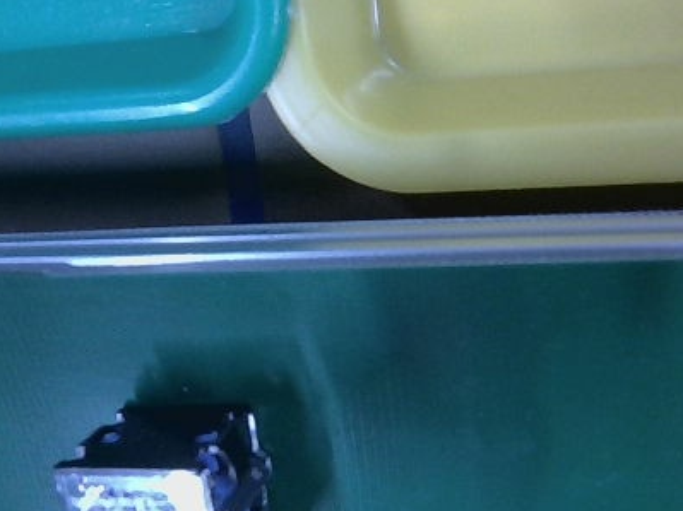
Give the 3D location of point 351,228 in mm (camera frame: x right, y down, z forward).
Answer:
(2, -6, 174)

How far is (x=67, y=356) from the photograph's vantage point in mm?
180

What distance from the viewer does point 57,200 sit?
24.5 cm

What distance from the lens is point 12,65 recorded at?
22.4 cm

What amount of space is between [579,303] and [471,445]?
1.50 inches

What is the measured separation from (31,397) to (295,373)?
6.6cm

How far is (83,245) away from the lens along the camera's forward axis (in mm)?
180

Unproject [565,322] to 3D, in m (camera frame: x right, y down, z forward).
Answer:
(0.043, 0.013, 0.151)

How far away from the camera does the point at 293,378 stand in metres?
0.17

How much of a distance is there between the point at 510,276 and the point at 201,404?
0.07 m

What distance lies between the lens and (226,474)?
0.17m

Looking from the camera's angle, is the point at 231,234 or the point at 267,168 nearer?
the point at 231,234

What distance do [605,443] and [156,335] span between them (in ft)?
0.32

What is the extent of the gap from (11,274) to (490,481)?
0.11 meters

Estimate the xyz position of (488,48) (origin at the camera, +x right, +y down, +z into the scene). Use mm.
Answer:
(37, -52, 201)

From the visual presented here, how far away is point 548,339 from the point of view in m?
0.15

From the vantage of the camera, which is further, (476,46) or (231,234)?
(476,46)

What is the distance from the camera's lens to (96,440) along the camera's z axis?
172 millimetres

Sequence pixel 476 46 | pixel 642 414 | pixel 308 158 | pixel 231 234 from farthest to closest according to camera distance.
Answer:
pixel 308 158, pixel 476 46, pixel 231 234, pixel 642 414

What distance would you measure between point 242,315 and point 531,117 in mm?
80

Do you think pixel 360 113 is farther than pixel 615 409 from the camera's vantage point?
Yes

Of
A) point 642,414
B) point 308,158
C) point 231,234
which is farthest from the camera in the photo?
point 308,158

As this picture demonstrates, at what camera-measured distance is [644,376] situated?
0.15 meters
